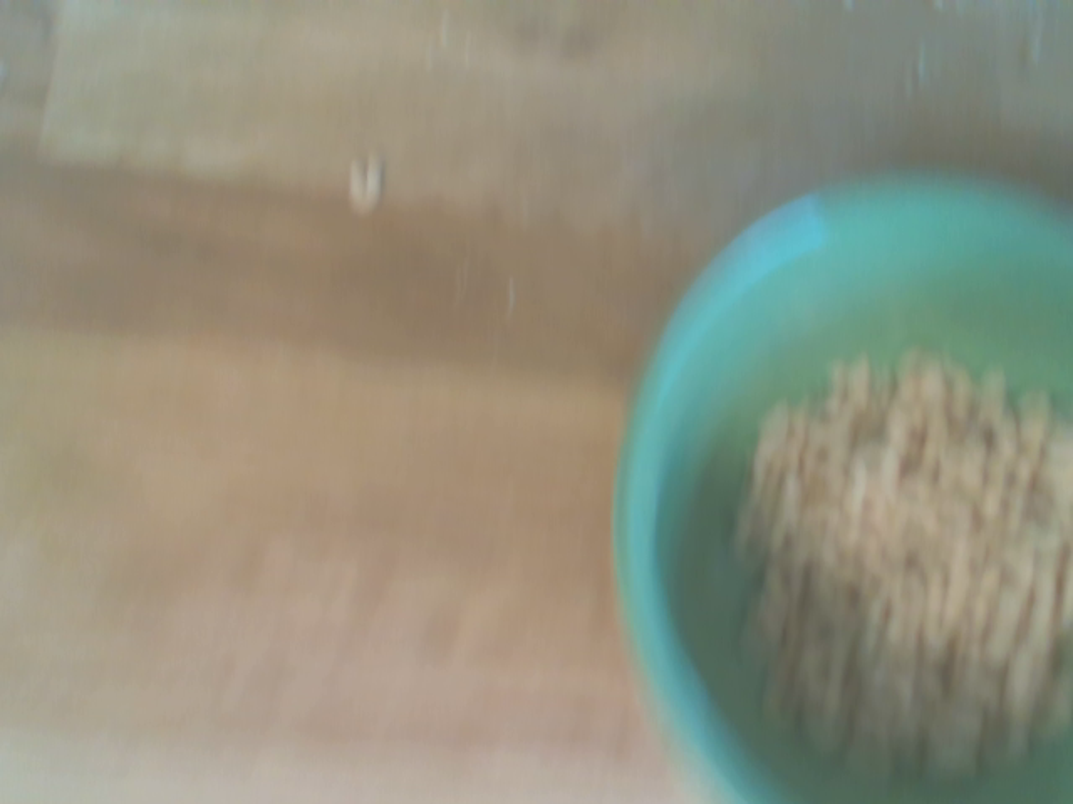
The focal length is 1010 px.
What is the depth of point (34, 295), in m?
0.269
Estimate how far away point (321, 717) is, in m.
0.257
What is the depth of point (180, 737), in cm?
25.0
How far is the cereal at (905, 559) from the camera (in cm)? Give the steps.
True size: about 11.0 cm
Endpoints: (905, 357), (905, 771)
Apparent size = 771 - 357 = 414 px
Depth = focal length * true size / apparent size = 1010 * 11.0 / 414 = 26.8 cm
